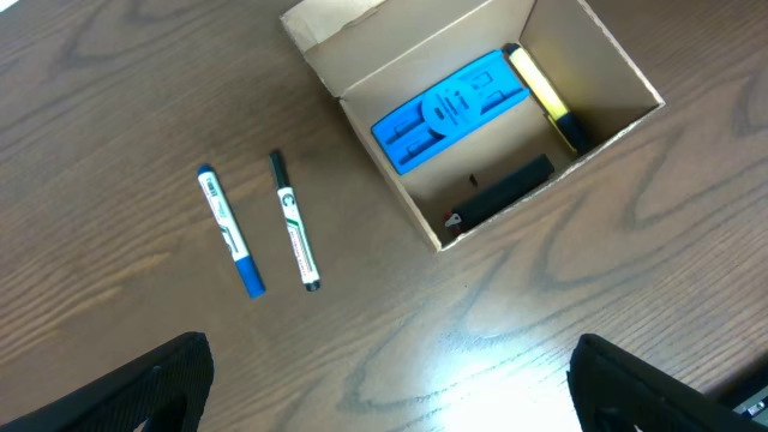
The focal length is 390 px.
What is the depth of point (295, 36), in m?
0.379
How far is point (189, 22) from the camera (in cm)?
41.7
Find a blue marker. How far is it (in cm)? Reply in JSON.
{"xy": [207, 175], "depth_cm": 37.9}
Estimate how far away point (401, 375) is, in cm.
35.7
